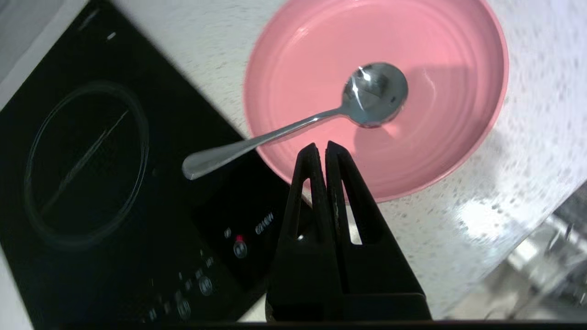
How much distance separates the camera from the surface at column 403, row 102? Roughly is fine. Roughly 230 millimetres.
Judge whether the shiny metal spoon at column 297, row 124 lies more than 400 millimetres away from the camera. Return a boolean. False
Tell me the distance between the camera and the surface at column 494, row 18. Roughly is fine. Roughly 198 millimetres.
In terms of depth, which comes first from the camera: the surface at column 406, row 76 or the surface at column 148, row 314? The surface at column 406, row 76.
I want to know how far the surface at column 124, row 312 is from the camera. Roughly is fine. Roughly 293 millimetres.
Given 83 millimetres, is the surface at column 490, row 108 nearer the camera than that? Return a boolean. False
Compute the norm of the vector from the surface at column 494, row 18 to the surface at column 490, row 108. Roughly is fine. Roughly 61 millimetres.
